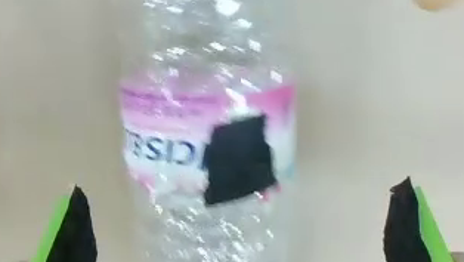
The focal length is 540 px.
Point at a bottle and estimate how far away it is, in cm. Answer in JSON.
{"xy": [207, 91], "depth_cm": 15.4}
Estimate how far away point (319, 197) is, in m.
0.21
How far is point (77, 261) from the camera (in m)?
0.12
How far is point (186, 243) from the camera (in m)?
0.17
